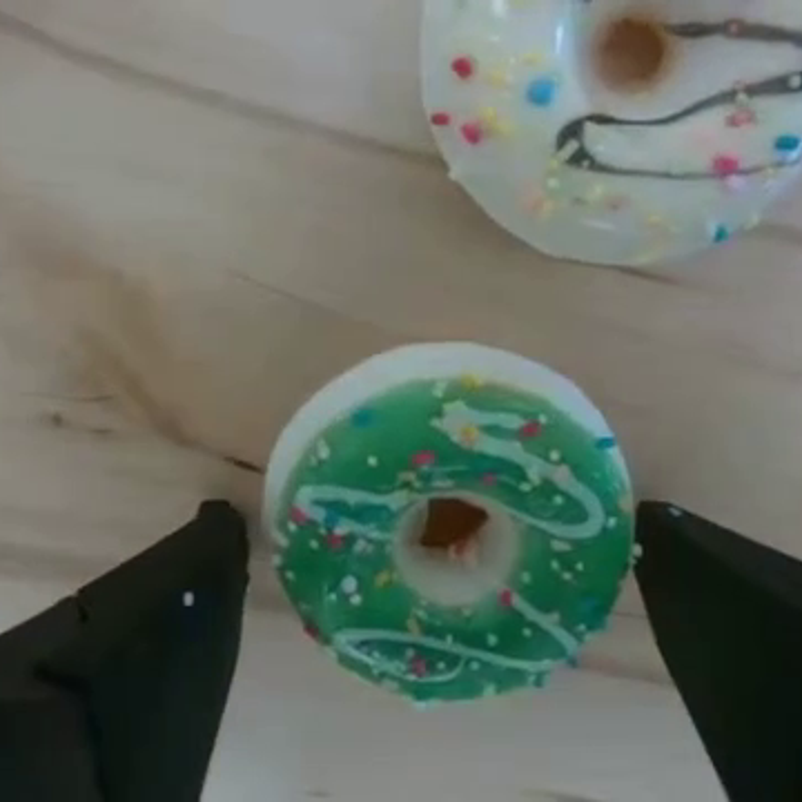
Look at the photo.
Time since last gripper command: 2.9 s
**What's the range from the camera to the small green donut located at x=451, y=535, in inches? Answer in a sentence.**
The camera is 3.9 inches from the small green donut located at x=451, y=535.

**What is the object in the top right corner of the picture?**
A white donut with sprinkles

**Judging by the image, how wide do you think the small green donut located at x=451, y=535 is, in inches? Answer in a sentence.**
It measures about 1.8 inches.

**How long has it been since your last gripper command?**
It has been 2.9 seconds since my last gripper command.

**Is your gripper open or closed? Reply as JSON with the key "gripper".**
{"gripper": "open"}

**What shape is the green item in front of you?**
A round ring

